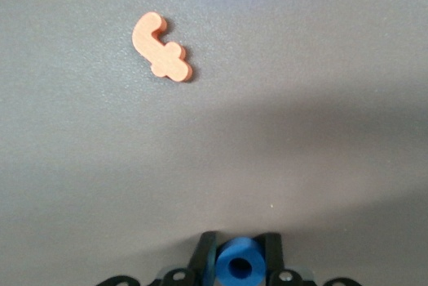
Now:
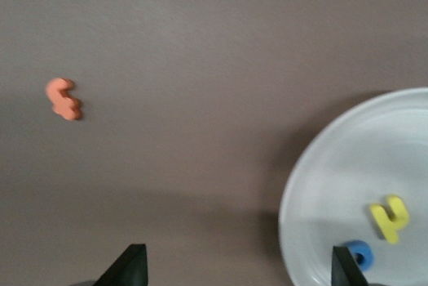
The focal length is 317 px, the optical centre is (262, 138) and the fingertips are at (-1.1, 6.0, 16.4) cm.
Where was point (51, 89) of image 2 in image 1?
[141, 34]
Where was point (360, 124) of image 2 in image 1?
out of view
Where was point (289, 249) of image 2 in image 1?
out of view
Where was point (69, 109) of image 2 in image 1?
[173, 62]
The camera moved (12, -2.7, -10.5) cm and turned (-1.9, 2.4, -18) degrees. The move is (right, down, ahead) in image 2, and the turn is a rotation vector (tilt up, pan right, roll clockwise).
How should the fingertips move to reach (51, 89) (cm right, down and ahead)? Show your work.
Match in image 1: (141, 34)
Lens distortion: small
With the camera's turn undone = (141, 34) rotated by (1.9, -2.4, 18) degrees = (165, -15)
Disparity in x = 165 - 51 = 114 px
Pixels from centre = 165 - 262 = -97 px
Depth = (focal length · move right - pixels from centre · move ahead) / disparity = (317 · 12 - (-97) · (-10.5)) / 114 = (3804 - 1018.5) / 114 = 2785.5 / 114 = 24.4 cm
Right of the camera ≈ -16.5 cm
Down from the camera ≈ -3.8 cm
Offset = (right, down, depth) - fingertips = (-16.5, -3.8, 24.4) - (-1.1, 6.0, 16.4) = (-15.4, -9.8, 8.0) cm
Is that point where the fingertips would close? no
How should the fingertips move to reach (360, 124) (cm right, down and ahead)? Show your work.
Match in image 1: out of view, so can't triangulate
Estimated depth ≈ 22.9 cm
Right of the camera = (x - centre x) · depth / focal length = (360 - 262) · 22.9 / 317 = 7.1 cm
Down from the camera = (y - centre y) · depth / focal length = (124 - 138) · 22.9 / 317 = -1.0 cm
Offset = (right, down, depth) - fingertips = (7.1, -1.0, 22.9) - (-1.1, 6.0, 16.4) = (8.2, -7.0, 6.5) cm
Is that point where the fingertips would close? no
